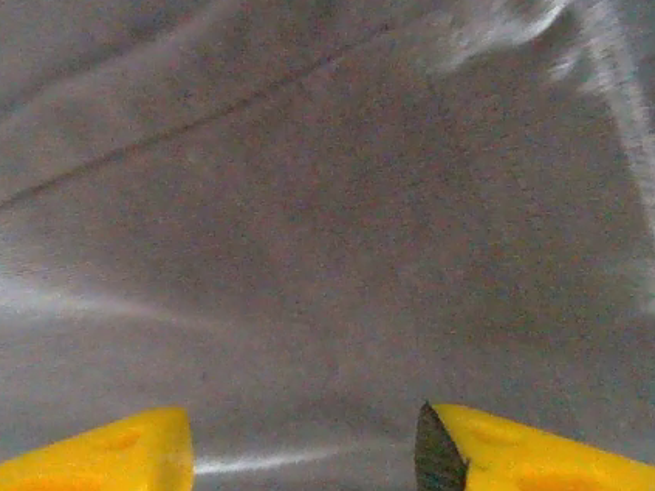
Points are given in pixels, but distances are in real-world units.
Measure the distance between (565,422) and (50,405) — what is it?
10.9 centimetres

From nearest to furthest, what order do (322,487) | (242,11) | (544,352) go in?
(242,11) → (544,352) → (322,487)

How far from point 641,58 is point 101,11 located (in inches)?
3.08

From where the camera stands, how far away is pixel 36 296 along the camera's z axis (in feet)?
0.392

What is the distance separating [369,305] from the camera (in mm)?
111

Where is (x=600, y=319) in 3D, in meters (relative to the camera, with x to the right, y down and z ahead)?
(0.046, 0.012, 0.106)

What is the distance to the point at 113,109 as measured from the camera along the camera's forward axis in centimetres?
9.7

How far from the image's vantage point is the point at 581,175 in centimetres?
9.3

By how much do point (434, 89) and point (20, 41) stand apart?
2.57 inches

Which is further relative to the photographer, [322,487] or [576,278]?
[322,487]

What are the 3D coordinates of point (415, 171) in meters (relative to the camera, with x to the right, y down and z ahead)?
(0.014, -0.012, 0.096)

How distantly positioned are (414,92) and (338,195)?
2.1cm

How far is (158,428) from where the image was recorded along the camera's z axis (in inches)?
3.23

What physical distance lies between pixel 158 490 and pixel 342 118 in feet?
0.189

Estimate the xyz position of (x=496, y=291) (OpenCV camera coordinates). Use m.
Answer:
(0.029, 0.008, 0.106)

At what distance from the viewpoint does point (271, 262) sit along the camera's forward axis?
10.8 centimetres

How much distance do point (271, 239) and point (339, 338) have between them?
0.024 metres

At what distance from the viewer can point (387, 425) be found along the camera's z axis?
126mm

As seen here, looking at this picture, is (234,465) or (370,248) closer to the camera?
(370,248)

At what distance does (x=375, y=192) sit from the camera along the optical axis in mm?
99

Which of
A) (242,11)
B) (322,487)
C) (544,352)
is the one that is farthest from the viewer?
(322,487)

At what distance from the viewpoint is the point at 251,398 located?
0.415 ft
